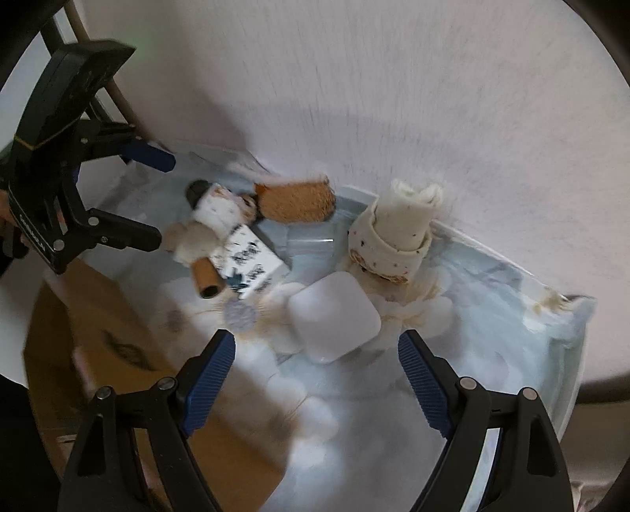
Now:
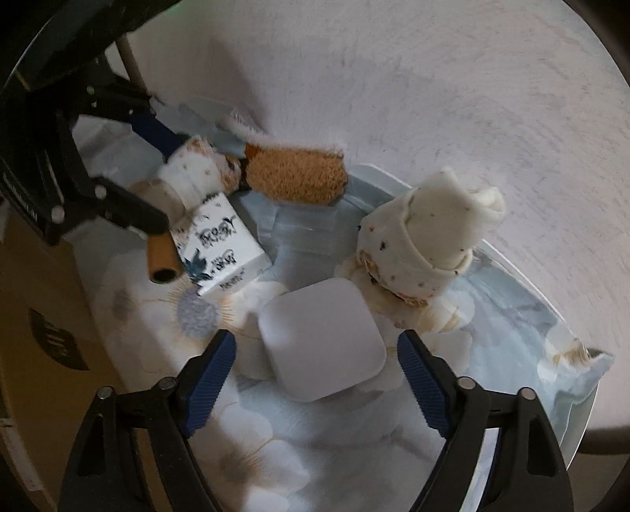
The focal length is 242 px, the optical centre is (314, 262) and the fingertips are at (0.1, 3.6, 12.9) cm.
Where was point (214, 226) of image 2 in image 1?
[243, 249]
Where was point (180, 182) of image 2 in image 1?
[212, 221]
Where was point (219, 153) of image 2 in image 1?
[237, 195]
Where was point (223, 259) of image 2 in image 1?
[255, 271]
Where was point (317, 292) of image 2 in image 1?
[324, 284]
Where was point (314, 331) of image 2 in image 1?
[326, 312]
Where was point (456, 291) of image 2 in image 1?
[435, 267]
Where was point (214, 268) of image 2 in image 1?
[249, 278]
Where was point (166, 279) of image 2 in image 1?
[211, 294]
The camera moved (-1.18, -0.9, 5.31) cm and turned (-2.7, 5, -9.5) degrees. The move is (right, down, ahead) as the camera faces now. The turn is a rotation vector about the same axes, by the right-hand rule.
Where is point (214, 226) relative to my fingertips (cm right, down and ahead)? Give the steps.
In image 1: (243, 249)
Lens distortion: small
With the camera's turn undone = (243, 249) rotated by (2.7, -5, 9.5) degrees = (223, 223)
Parallax in x = 223 - 214 = 9 px, too small to triangulate
Estimated depth ≈ 14.7 cm
Right of the camera ≈ -6.5 cm
Down from the camera ≈ -2.4 cm
Offset = (right, down, depth) - fingertips = (-6.5, -2.4, 14.7) - (0.1, 3.6, 12.9) = (-6.6, -6.0, 1.8) cm
Is that point where the fingertips would close? no
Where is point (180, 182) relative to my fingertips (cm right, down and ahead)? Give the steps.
In image 1: (212, 221)
Lens distortion: too large to triangulate
Estimated depth ≈ 14.7 cm
Right of the camera ≈ -9.6 cm
Down from the camera ≈ -5.8 cm
Offset = (right, down, depth) - fingertips = (-9.6, -5.8, 14.7) - (0.1, 3.6, 12.9) = (-9.7, -9.4, 1.8) cm
Is that point where the fingertips would close? no
